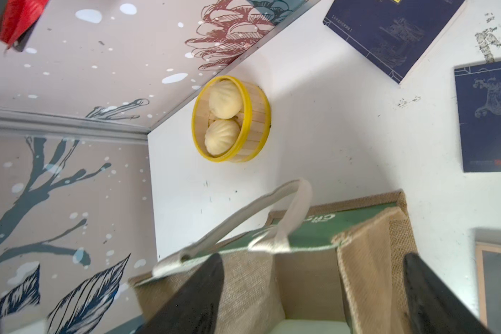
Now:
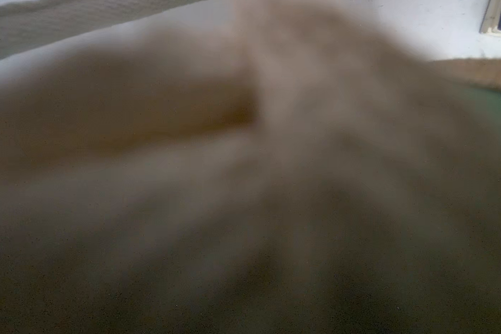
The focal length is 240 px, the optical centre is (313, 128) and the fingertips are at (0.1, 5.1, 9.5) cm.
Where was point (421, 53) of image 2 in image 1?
[428, 190]
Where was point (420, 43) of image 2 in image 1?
[426, 184]
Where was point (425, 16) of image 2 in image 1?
[423, 168]
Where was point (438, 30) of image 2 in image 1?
[434, 175]
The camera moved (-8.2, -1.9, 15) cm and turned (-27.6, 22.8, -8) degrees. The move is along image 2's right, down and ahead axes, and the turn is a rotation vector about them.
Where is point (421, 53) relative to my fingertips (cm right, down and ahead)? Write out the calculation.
Same point in image 1: (428, 190)
Lens distortion: small
With the camera's turn undone = (428, 190) rotated by (27.6, -22.8, 8) degrees = (322, 78)
Parallax in x = 322 - 421 = -99 px
Pixels from centre = 322 - 313 = 9 px
Depth = (focal length * move right - pixels from centre * move ahead) / parallax = (240 * (-8.2) - 9 * 15) / (-99) = (-1968 - 135) / (-99) = -2103 / (-99) = 21.2 cm
Right of the camera: about 9.5 cm
Down from the camera: about -6.2 cm
Offset = (right, down, depth) - fingertips = (9.5, -6.2, 21.2) - (0.1, 5.1, 9.5) = (9.4, -11.3, 11.7) cm
Is that point where the fingertips would close? no
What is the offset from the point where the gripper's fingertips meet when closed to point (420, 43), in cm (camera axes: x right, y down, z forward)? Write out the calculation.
Same point in image 1: (426, 184)
Lens distortion: small
With the camera's turn undone = (426, 184) rotated by (27.6, -22.8, 8) degrees = (322, 73)
Parallax in x = 322 - 420 = -98 px
Pixels from centre = 322 - 313 = 9 px
Depth = (focal length * move right - pixels from centre * move ahead) / parallax = (240 * (-8.2) - 9 * 15) / (-98) = (-1968 - 135) / (-98) = -2103 / (-98) = 21.5 cm
Right of the camera: about 9.5 cm
Down from the camera: about -7.1 cm
Offset = (right, down, depth) - fingertips = (9.5, -7.1, 21.5) - (0.1, 5.1, 9.5) = (9.4, -12.2, 12.0) cm
Is that point where the fingertips would close? no
